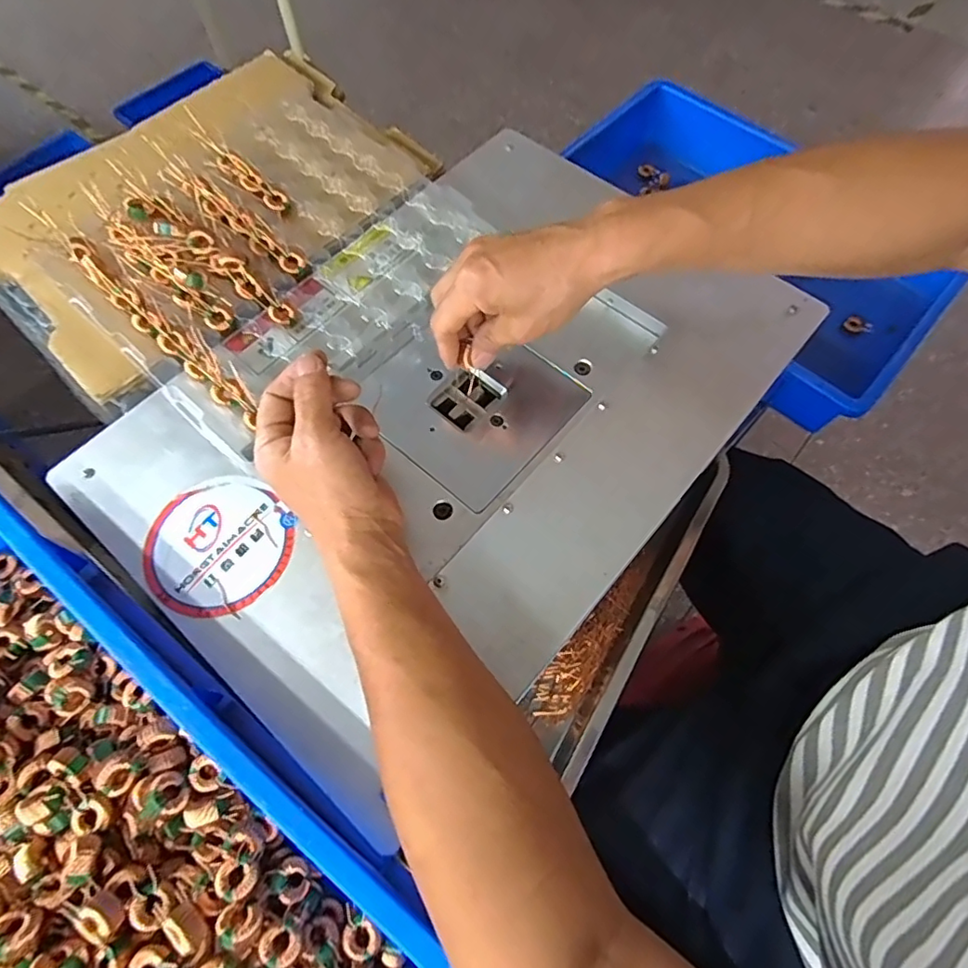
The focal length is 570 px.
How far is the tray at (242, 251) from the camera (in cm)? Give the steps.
Edge pixels: (38, 347), (419, 152)
Actual size ≈ 35.6 cm
Size in pixels = sqrt((419 - 38)^2 + (347 - 152)^2) = 428 px
Depth = focal length * actual size / size in pixels = 570 * 35.6 / 428 = 47.4 cm
